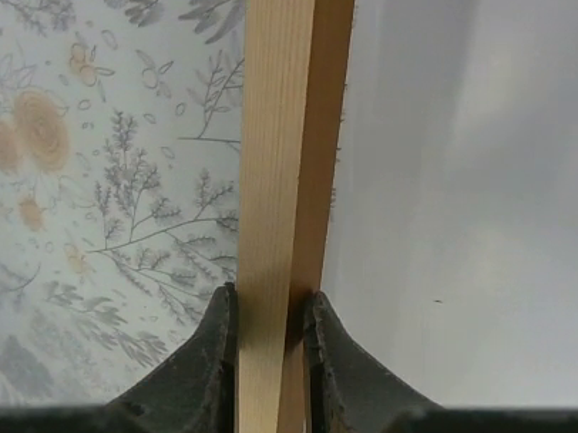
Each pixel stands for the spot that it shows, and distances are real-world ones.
Question: Distance, the spot at pixel (380,70) to the spot at pixel (498,361)? Tell me briefly.
Answer: Looks like 9.9 cm.

Question: How far is the spot at pixel (135,116) from me, looking through this camera? Answer in a sentence.
Answer: The camera is 23.0 cm from the spot at pixel (135,116).

Question: Given the rail at (285,110) and the spot at pixel (2,249), return the one farther from the camera. Answer in a sentence.
Answer: The spot at pixel (2,249) lies farther out.

